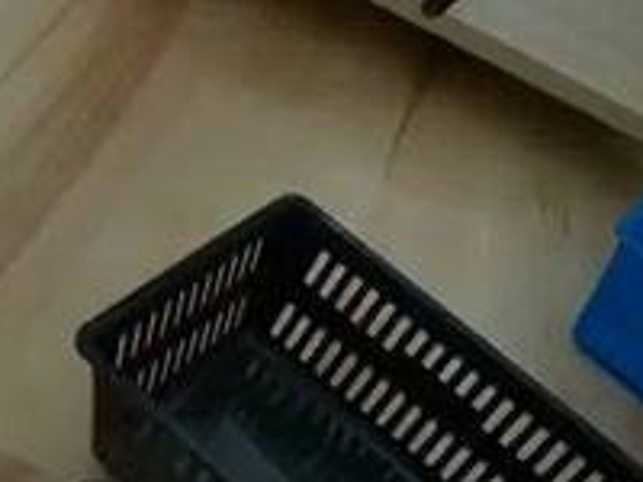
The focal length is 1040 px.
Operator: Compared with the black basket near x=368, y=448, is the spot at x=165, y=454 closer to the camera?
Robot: Yes.
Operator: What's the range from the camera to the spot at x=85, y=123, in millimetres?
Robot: 426 mm.
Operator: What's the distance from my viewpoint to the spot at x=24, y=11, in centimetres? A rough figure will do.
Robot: 46 cm.
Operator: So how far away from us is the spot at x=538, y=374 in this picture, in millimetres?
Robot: 430 mm.
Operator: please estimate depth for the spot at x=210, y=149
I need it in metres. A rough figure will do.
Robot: 0.45 m.
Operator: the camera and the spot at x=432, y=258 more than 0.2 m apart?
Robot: Yes.
